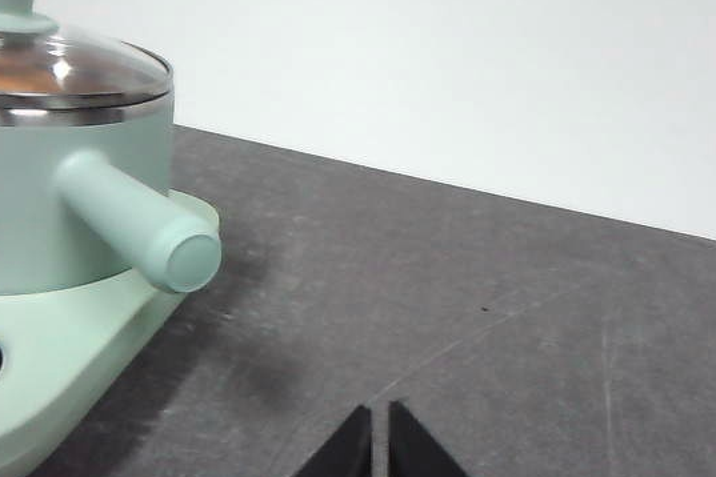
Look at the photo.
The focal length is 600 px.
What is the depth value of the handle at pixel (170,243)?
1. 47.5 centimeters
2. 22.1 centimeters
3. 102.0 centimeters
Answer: 2
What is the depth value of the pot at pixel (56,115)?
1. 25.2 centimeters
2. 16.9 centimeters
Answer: 1
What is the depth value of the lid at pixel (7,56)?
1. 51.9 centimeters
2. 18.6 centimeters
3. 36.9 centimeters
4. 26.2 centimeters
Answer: 4
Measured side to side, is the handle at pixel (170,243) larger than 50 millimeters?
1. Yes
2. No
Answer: 2
